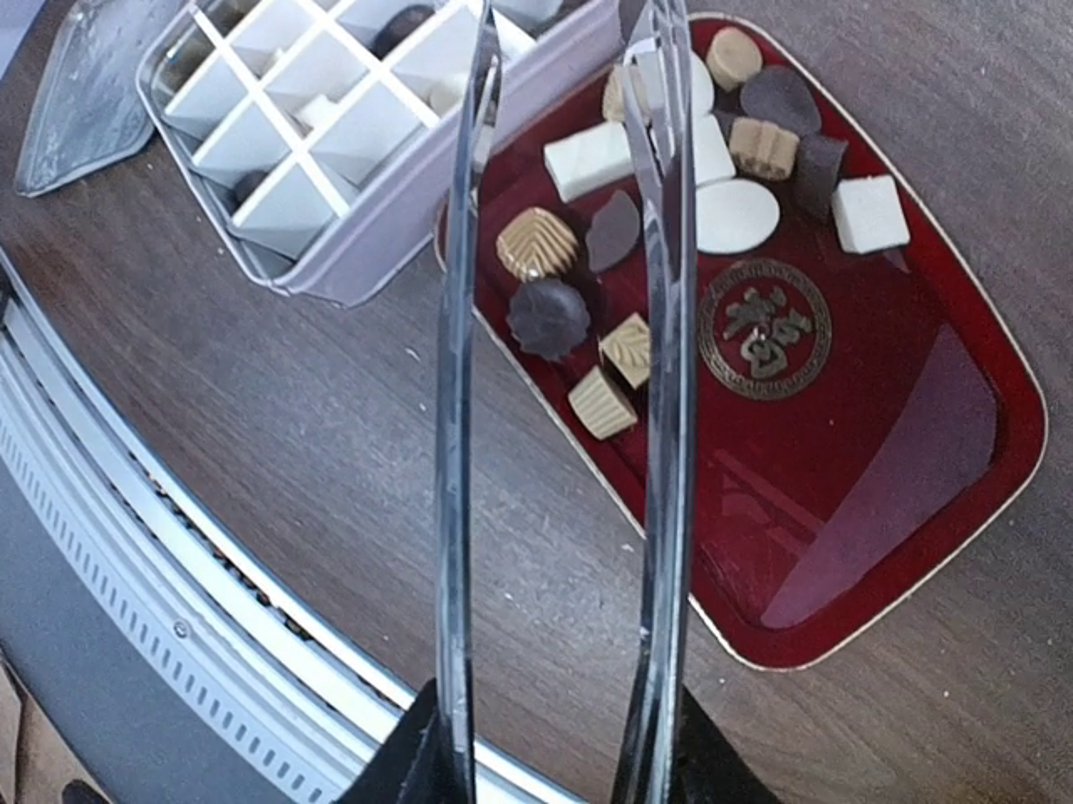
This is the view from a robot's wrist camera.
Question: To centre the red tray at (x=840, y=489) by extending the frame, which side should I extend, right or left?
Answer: Right

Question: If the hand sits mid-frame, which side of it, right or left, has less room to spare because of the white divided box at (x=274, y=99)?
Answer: Left

